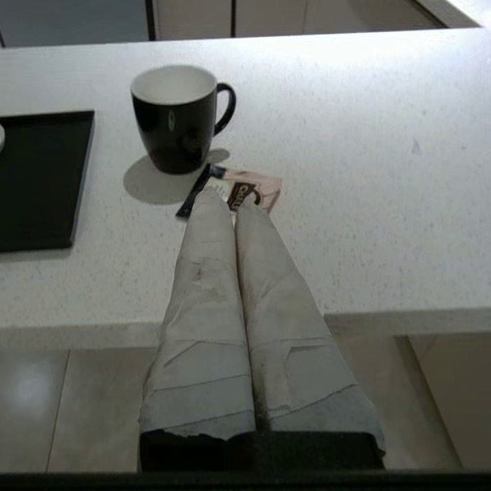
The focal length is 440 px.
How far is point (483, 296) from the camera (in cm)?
36.9
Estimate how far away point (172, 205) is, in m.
0.45
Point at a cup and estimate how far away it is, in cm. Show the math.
Location: (176, 89)
Opposite edges: (175, 65), (200, 165)
Apparent size = sqrt((200 - 175)**2 + (165 - 65)**2) = 103 px
Real size ~ 10.7 cm
Distance = focal length * real size / apparent size = 440 * 10.7 / 103 = 45.7 cm
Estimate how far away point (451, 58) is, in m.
0.65
